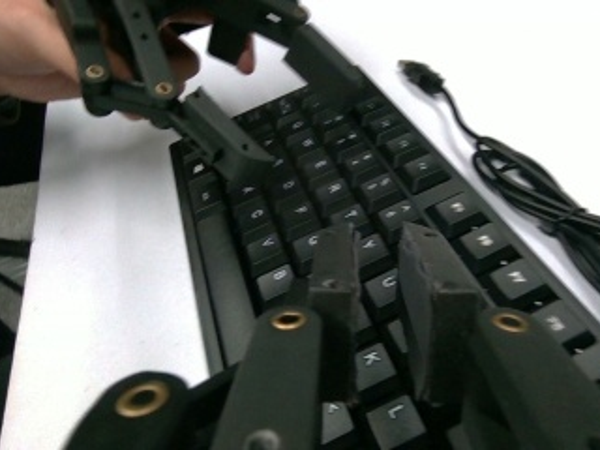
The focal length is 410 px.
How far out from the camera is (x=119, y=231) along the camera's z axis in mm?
239

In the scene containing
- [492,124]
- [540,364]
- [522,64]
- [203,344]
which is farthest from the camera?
[522,64]

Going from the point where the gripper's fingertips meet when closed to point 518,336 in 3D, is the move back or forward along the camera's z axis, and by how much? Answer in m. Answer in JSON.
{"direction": "back", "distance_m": 0.047}

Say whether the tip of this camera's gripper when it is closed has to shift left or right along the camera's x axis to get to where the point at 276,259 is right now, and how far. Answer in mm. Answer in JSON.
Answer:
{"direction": "left", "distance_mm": 28}

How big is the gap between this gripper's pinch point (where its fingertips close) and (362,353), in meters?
0.05

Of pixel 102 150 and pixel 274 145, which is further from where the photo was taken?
pixel 102 150

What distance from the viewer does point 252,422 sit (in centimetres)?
4.6

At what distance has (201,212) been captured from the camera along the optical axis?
0.680 ft

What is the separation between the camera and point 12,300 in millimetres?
1113

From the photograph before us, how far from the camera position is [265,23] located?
200 millimetres

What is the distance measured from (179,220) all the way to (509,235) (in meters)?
0.17

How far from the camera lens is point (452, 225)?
0.16 m

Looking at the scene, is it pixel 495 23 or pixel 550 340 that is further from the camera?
pixel 495 23

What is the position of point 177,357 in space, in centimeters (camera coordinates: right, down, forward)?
(-5.2, 5.6, 17.8)

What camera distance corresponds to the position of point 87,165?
0.946 feet

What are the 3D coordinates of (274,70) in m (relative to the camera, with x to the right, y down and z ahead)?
(-0.018, -0.116, 0.307)

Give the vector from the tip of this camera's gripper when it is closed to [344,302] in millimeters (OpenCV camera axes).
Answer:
(-11, 7, -42)

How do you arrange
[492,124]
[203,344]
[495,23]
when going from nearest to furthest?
[203,344] → [492,124] → [495,23]

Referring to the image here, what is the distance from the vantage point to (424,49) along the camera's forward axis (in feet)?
0.93

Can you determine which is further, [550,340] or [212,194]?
[212,194]

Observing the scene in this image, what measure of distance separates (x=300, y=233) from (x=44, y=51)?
5.45 inches

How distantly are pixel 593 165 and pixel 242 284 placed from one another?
0.17 meters

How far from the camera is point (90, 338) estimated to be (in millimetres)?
197

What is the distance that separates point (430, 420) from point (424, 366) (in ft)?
0.19

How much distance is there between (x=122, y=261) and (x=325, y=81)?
0.14 metres

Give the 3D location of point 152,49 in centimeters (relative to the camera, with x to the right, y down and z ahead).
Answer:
(-5.7, -6.9, 16.5)
